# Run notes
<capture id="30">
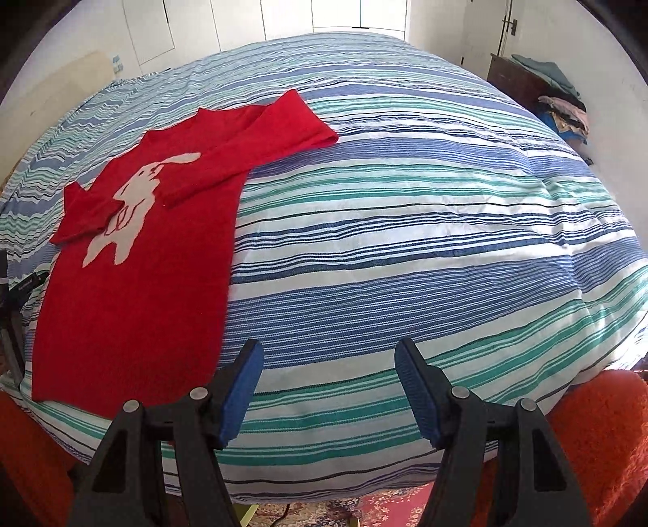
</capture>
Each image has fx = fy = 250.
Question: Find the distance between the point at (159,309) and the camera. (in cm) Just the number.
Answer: 17.7

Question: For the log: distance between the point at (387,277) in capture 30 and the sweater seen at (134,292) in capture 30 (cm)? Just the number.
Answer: 23.0

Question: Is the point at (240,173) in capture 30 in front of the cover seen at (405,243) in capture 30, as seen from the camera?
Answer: No.

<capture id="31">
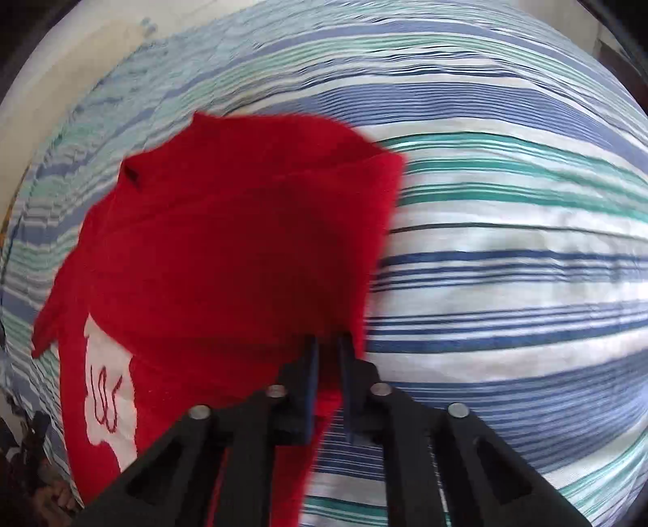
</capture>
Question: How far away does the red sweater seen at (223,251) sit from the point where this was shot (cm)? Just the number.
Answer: 12.6

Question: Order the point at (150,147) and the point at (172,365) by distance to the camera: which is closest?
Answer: point at (172,365)

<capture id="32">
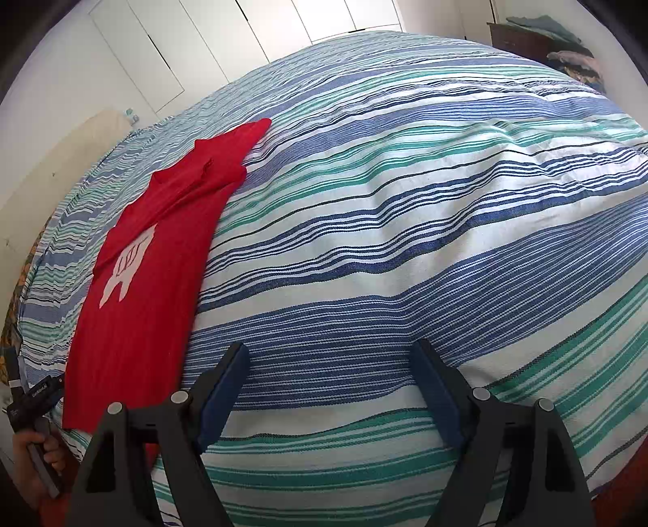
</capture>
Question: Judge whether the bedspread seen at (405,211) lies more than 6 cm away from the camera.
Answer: Yes.

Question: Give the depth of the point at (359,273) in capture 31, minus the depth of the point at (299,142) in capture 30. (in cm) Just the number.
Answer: -16.2

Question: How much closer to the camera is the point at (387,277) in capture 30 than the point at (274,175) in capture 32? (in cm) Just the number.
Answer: 3.3

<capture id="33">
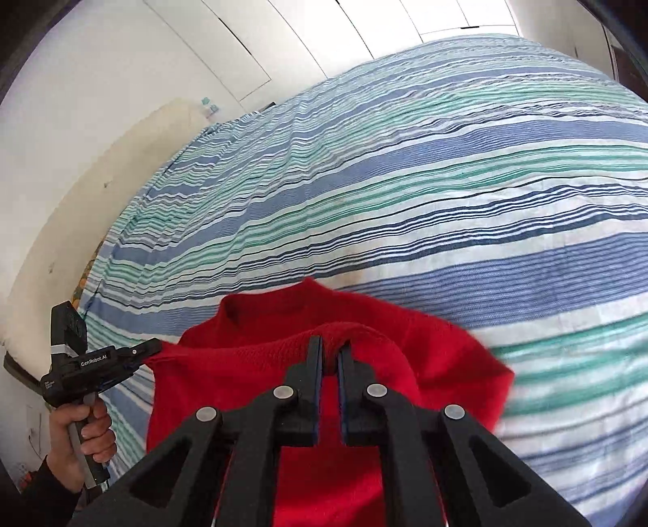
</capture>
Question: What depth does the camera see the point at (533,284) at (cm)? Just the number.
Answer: 12.5

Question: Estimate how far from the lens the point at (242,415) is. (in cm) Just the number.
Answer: 6.6

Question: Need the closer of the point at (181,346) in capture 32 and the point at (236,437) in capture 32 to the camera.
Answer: point at (236,437) in capture 32

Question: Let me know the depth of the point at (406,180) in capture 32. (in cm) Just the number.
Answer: 15.5

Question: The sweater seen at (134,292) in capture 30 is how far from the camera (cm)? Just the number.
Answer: 18.6

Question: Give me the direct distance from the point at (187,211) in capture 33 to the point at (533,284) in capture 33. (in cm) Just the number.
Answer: 84.1

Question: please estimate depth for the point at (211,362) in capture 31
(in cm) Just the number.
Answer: 11.5

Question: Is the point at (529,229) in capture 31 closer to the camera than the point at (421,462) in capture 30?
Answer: Yes.

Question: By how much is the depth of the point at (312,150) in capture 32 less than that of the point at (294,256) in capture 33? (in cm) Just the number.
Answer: 6.4

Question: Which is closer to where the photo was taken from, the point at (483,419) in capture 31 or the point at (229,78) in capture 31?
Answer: point at (483,419) in capture 31

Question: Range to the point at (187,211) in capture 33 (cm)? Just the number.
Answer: 69.2

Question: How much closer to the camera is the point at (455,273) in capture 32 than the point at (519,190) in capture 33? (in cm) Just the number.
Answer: 5.1

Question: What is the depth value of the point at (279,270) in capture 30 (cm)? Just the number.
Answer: 19.3

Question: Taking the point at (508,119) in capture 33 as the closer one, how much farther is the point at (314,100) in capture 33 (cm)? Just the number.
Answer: 53.1

